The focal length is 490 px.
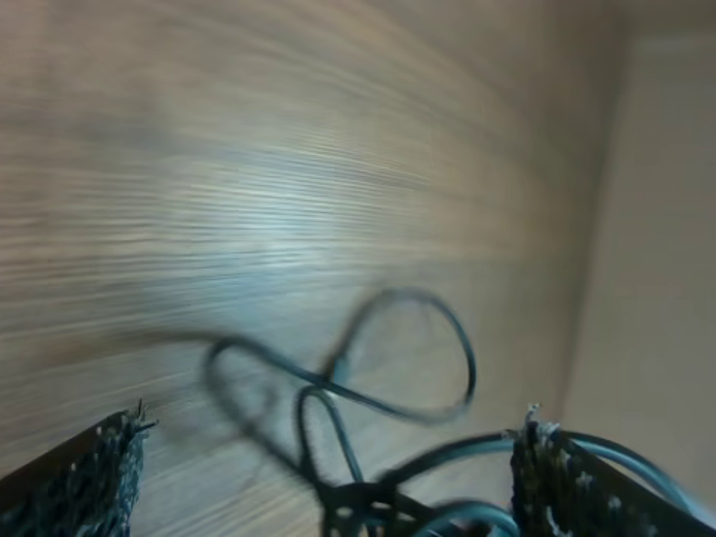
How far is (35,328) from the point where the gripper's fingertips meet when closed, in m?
0.13

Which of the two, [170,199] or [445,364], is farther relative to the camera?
[445,364]

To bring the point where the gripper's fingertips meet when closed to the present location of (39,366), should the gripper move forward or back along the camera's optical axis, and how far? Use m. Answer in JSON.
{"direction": "forward", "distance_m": 0.072}

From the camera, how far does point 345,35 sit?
26.8 cm

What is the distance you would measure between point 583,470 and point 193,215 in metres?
0.18

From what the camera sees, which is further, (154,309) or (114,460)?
(154,309)

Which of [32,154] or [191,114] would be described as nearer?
[32,154]

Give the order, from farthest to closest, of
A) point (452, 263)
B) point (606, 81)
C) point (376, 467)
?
point (606, 81), point (452, 263), point (376, 467)

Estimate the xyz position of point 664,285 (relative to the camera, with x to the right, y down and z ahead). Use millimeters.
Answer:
(526, 30, 850)

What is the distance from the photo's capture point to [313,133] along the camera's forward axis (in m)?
0.26

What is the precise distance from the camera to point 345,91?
0.905 feet

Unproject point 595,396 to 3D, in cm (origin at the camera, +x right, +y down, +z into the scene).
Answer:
(45.0, 24.2, 93.2)

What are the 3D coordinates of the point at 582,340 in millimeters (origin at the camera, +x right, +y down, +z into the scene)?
(425, 137, 934)

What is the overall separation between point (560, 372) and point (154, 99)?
2.758 feet

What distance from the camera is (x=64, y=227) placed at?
0.546 feet

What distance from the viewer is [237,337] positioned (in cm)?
24.2

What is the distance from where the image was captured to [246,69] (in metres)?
0.22

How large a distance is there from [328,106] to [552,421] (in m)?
0.81

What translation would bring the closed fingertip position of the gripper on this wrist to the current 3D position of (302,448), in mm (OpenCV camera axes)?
(-30, 78, 205)

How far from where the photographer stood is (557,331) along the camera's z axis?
78.8 centimetres

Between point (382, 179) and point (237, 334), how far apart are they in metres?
0.14

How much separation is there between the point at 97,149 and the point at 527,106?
45.3 centimetres

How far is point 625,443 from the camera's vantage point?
914mm

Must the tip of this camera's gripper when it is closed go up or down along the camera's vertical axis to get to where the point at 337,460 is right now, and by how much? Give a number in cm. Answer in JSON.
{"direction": "down", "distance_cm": 9.9}

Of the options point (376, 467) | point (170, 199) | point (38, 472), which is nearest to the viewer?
point (38, 472)

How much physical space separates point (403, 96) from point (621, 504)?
298mm

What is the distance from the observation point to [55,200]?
16.3cm
